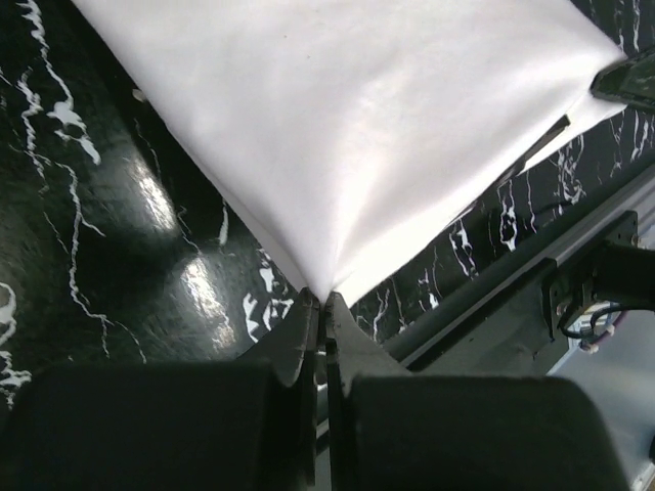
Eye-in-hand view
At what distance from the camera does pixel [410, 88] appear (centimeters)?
About 17.9 centimeters.
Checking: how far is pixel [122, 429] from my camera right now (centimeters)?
About 3.0 centimeters.
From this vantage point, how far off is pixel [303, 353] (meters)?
About 0.085 meters.
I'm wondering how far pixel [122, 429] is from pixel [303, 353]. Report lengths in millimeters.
About 56 millimeters.
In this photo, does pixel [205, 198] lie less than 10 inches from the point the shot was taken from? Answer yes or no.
Yes.
